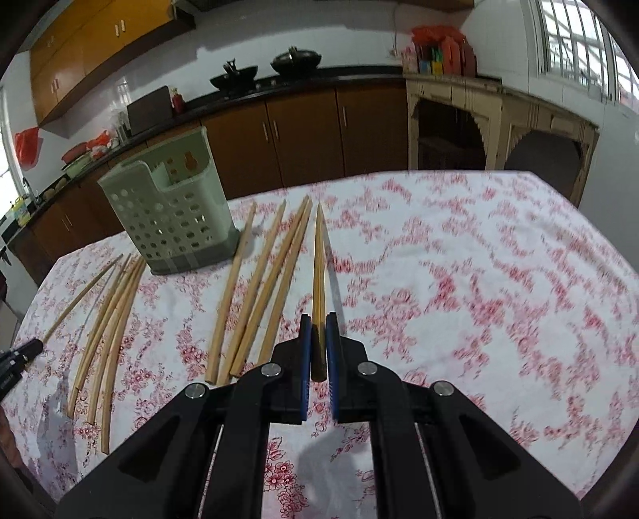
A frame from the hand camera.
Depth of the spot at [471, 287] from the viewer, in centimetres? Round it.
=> It's 20 cm away.
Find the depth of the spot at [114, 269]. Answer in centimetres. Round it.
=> The depth is 30 cm.
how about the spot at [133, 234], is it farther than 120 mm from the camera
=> Yes
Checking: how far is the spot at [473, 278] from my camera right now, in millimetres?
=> It's about 209 mm away.
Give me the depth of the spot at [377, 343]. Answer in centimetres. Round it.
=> 18 cm, roughly.
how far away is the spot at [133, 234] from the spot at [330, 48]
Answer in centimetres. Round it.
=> It's about 188 cm.
